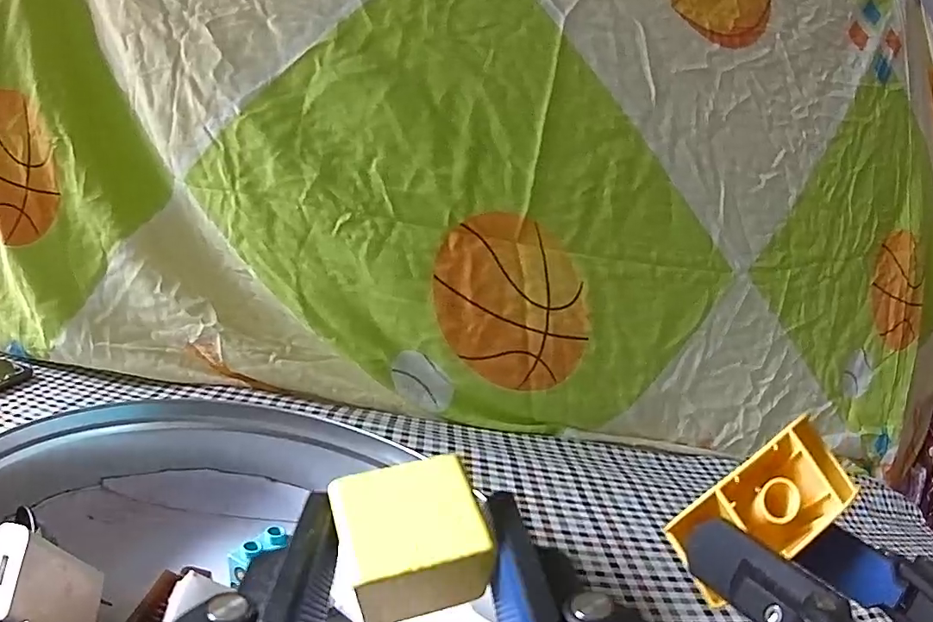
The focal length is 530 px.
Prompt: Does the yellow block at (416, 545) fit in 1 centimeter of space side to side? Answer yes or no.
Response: no

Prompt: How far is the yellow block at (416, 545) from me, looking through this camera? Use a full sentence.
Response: Relative to the camera, the yellow block at (416, 545) sits at a depth of 3.8 inches.

